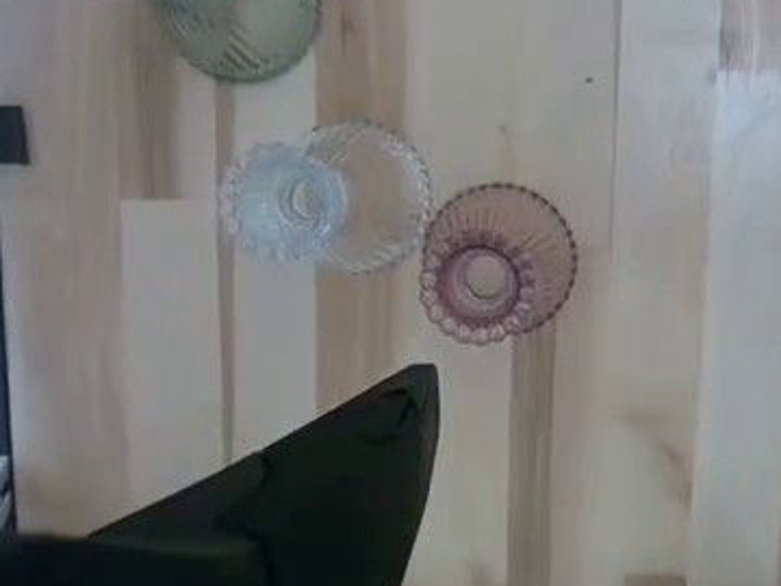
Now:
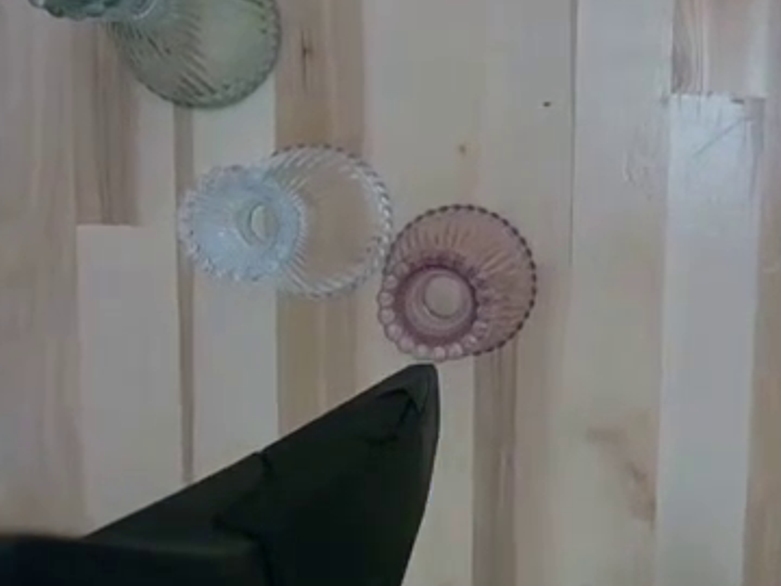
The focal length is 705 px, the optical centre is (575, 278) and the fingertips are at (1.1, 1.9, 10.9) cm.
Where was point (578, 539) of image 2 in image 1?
[613, 523]
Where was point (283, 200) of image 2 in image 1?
[325, 177]
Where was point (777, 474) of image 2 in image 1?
out of view
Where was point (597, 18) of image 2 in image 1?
out of view
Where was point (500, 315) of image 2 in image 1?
[541, 297]
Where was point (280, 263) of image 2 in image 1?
[322, 241]
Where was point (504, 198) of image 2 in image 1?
[544, 177]
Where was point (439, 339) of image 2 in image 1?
[481, 320]
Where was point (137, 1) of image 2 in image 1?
out of view
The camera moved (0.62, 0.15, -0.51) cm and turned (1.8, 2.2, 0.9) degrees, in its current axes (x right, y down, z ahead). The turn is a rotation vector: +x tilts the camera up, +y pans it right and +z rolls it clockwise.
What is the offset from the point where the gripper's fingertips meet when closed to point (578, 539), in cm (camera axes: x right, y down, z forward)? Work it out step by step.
In image 1: (613, 523)
Lens distortion: small, but the point shifts too little to triangulate reliably
Depth by eye ~ 33.2 cm
Right of the camera = (x - centre x) * depth / focal length = (578 - 575) * 33.2 / 705 = 0.1 cm
Down from the camera = (y - centre y) * depth / focal length = (539 - 278) * 33.2 / 705 = 12.3 cm
From the fingertips = (right, down, depth) - fingertips = (0.1, 12.3, 33.2) - (1.1, 1.9, 10.9) = (-1.0, 10.4, 22.3) cm
Between the fingers? no
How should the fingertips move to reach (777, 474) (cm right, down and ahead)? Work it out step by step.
In image 1: out of view, so can't triangulate
Depth by eye ~ 33.6 cm
Right of the camera = (x - centre x) * depth / focal length = (777 - 575) * 33.6 / 705 = 9.6 cm
Down from the camera = (y - centre y) * depth / focal length = (474 - 278) * 33.6 / 705 = 9.3 cm
From the fingertips = (right, down, depth) - fingertips = (9.6, 9.3, 33.6) - (1.1, 1.9, 10.9) = (8.5, 7.4, 22.7) cm
Between the fingers? no
